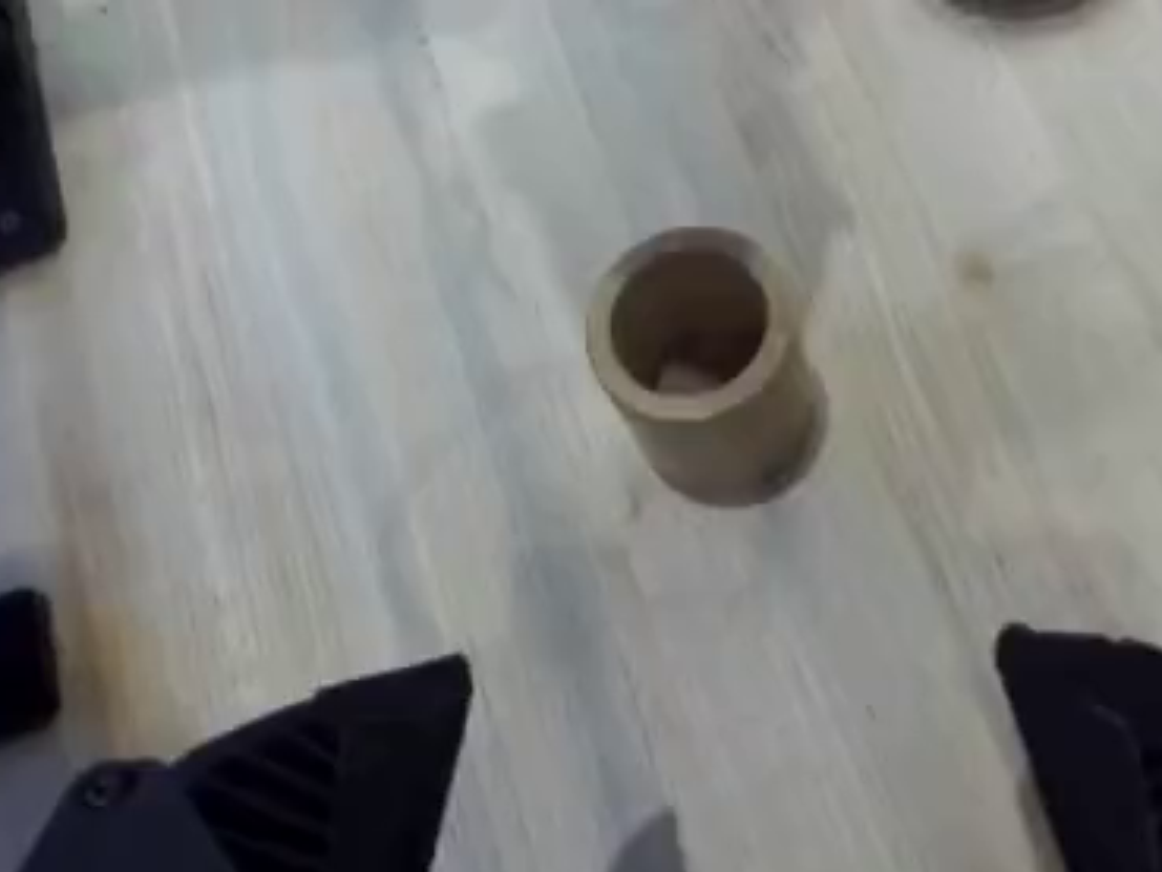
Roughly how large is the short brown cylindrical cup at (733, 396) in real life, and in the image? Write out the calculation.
Physical size ≈ 8.3 cm
Edge pixels: (637, 246), (788, 482)
Size in the image = √((788 - 637)² + (482 - 246)²) = 280 px
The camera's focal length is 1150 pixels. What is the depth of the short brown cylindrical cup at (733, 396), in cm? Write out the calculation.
Distance = focal length · physical size / size in the image = 1150 · 8.3 / 280 = 34.1 cm
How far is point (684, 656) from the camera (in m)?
0.343
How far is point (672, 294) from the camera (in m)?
0.333
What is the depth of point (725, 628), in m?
0.344
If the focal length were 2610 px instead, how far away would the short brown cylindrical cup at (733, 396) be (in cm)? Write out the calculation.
Distance = focal length · physical size / size in the image = 2610 · 8.3 / 280 = 77.4 cm
